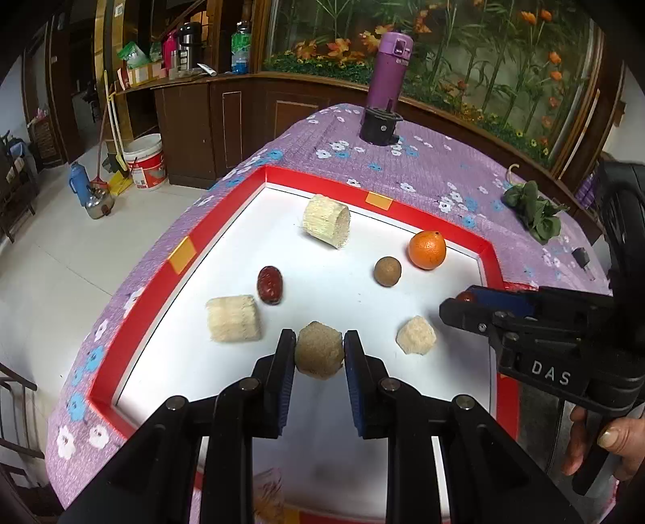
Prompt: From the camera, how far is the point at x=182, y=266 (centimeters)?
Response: 16.3 centimeters.

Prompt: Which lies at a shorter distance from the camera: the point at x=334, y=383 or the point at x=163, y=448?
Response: The point at x=163, y=448.

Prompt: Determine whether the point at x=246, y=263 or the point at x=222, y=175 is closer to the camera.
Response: The point at x=246, y=263.

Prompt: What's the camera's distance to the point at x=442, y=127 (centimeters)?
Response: 96.8 centimeters.

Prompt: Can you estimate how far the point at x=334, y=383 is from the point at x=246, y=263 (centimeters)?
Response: 11.1 centimeters.

